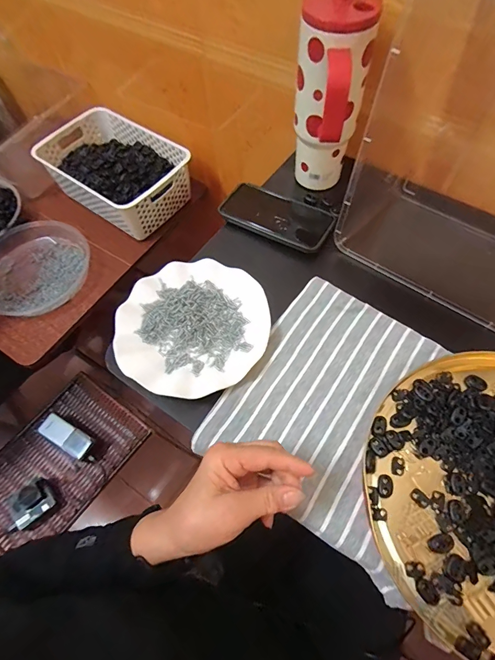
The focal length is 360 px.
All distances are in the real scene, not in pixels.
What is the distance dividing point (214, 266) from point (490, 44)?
0.396 m

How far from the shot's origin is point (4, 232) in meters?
0.822

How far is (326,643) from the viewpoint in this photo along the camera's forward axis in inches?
14.30

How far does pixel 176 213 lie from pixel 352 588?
77.8cm

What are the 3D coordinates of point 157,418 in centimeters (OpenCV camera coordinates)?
(-29.2, 28.9, 116.2)

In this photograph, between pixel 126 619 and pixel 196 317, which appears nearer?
pixel 126 619

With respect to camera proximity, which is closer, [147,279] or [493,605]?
[493,605]

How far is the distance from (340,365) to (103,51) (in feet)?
3.550

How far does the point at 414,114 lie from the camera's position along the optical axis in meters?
0.500

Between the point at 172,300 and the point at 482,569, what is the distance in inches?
16.74

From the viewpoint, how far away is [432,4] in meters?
0.403

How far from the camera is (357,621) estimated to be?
0.381 metres

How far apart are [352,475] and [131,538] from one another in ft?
0.713

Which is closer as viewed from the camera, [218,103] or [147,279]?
[147,279]

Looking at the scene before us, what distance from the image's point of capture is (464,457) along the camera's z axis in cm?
35.5

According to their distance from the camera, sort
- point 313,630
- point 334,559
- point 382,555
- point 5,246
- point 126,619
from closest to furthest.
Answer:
1. point 126,619
2. point 382,555
3. point 313,630
4. point 334,559
5. point 5,246

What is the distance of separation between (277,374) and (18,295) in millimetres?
632

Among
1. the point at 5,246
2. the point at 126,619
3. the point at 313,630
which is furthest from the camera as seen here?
the point at 5,246

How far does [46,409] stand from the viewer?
33.98 inches

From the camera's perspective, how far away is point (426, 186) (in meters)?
0.565

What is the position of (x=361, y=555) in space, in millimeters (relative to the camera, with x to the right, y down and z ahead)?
(109, 214, 329)

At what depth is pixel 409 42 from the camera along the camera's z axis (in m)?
0.441

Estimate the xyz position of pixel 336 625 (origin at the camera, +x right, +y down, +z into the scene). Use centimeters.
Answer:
(9.7, 32.2, 37.5)
